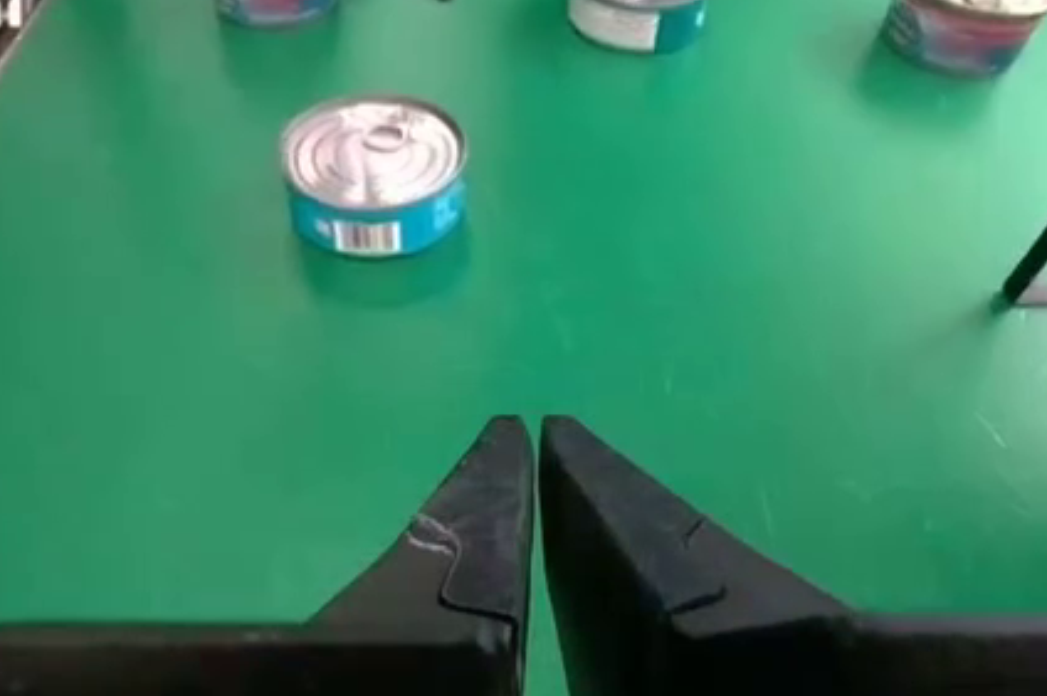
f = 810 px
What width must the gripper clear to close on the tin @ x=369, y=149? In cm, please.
7.6 cm
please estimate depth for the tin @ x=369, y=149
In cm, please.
36.5 cm
